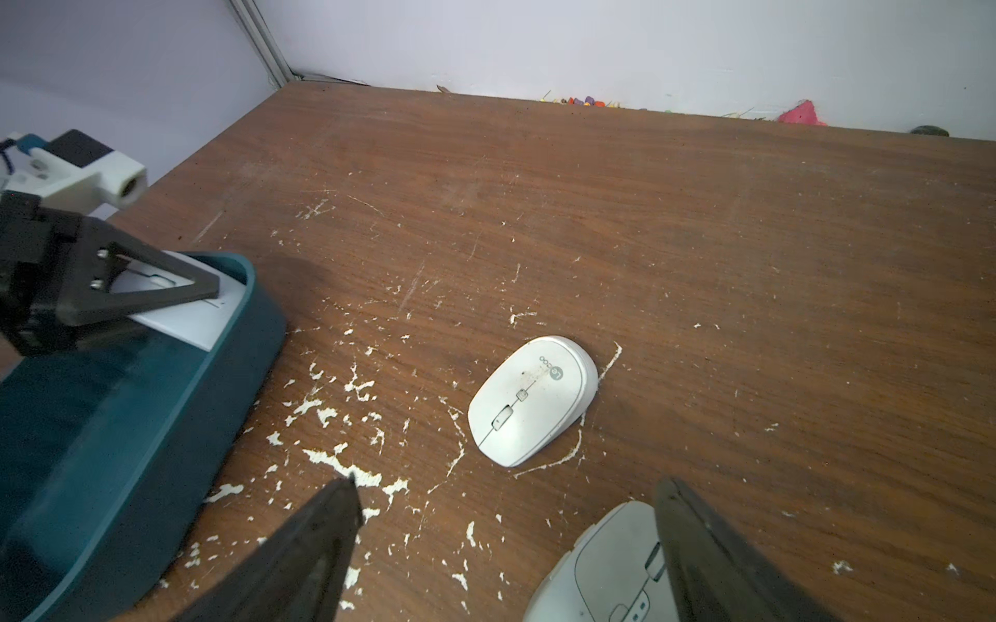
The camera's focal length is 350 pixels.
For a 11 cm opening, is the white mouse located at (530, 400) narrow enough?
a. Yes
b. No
a. Yes
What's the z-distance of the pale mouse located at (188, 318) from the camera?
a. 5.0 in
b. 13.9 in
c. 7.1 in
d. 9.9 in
d. 9.9 in
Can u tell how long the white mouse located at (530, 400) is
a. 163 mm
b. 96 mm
b. 96 mm
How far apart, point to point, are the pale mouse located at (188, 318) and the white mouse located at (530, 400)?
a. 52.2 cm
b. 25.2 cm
b. 25.2 cm
